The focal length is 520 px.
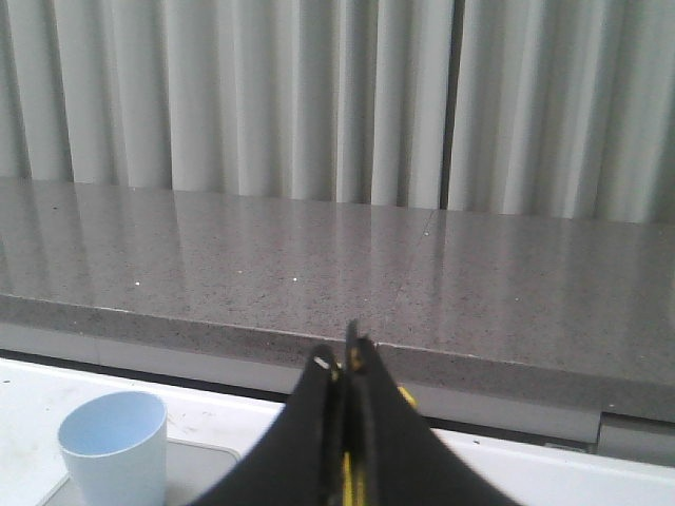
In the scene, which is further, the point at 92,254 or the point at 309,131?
the point at 309,131

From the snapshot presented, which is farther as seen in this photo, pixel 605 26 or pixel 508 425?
pixel 605 26

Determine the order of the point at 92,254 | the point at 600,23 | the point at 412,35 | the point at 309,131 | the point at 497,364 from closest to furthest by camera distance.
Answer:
the point at 497,364
the point at 92,254
the point at 600,23
the point at 412,35
the point at 309,131

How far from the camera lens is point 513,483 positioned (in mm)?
498

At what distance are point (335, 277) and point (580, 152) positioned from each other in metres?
0.622

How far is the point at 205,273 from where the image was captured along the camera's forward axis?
755mm

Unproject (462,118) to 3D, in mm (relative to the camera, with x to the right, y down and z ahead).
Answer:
(268, -256, 1089)

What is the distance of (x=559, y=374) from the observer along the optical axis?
51.4 cm

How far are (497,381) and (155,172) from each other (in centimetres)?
108.9

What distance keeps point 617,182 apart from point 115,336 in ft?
3.239

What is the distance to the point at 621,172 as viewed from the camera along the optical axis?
1071 mm

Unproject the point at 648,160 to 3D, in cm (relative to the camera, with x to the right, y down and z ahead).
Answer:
(61.2, -15.7, 102.3)

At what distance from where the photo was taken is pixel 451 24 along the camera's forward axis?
1.043m

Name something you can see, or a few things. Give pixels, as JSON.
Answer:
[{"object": "cup", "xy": [114, 447]}, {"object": "yellow bottle", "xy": [406, 396]}]

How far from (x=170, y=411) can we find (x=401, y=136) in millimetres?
779

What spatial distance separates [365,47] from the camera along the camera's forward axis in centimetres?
112.3

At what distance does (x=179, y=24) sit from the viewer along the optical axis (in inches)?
47.08

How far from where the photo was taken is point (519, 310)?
642 millimetres
